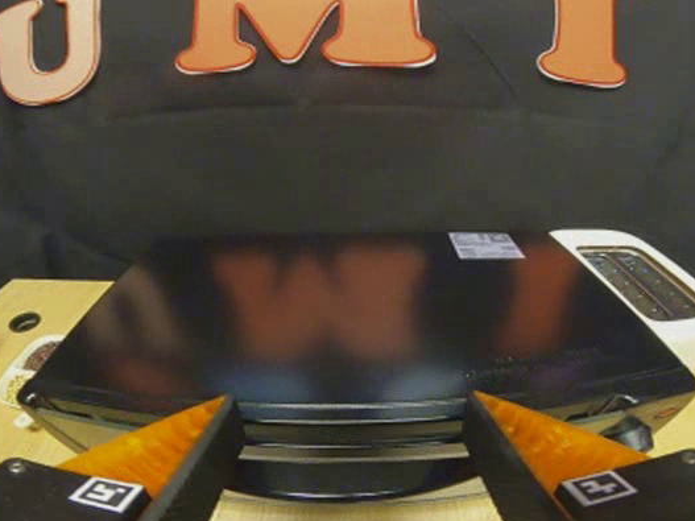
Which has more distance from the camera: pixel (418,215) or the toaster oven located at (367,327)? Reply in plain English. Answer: My answer is pixel (418,215).
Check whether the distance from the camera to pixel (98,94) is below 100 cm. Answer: yes
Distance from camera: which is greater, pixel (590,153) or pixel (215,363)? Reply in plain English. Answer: Pixel (590,153) is further away.
